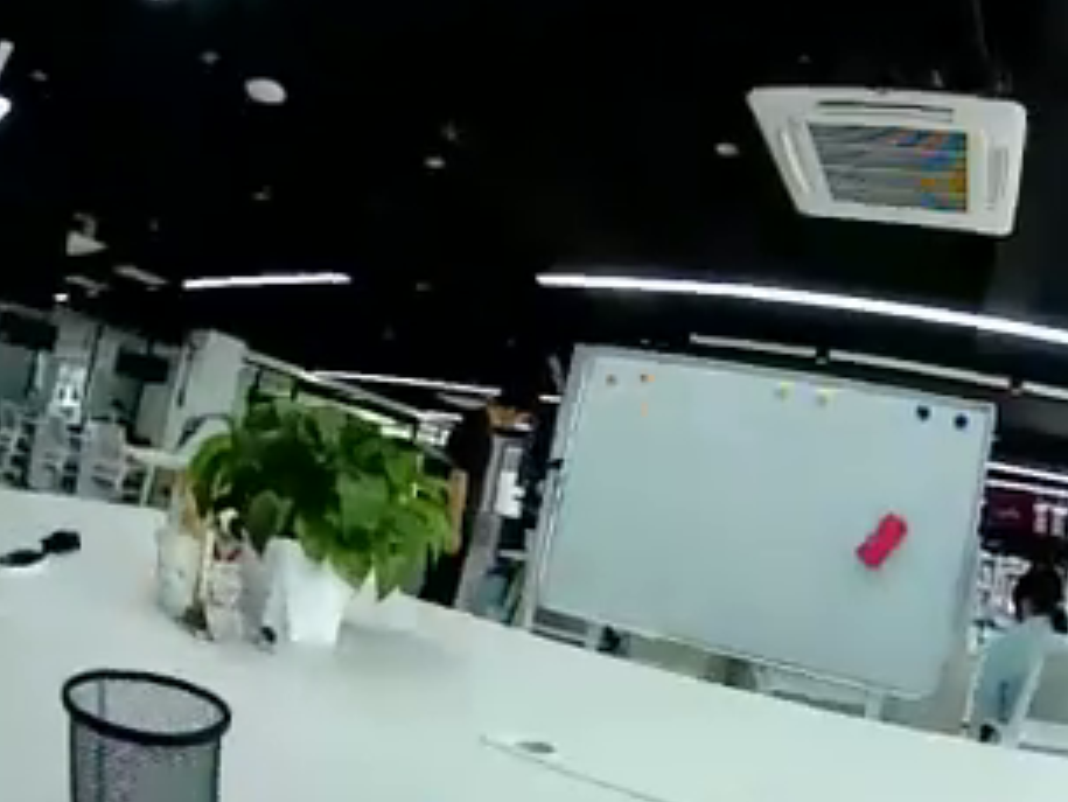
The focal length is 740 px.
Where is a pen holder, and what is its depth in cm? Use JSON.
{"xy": [145, 740], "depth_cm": 24.7}
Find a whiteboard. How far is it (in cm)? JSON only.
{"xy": [719, 488], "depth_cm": 153.1}
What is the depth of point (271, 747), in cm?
50.3
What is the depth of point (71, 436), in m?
4.667
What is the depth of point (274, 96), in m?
2.952
